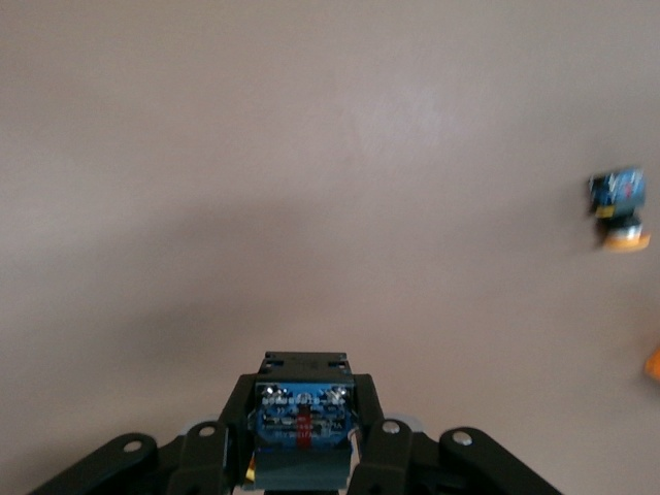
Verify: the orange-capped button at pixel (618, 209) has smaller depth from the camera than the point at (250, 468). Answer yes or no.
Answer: No
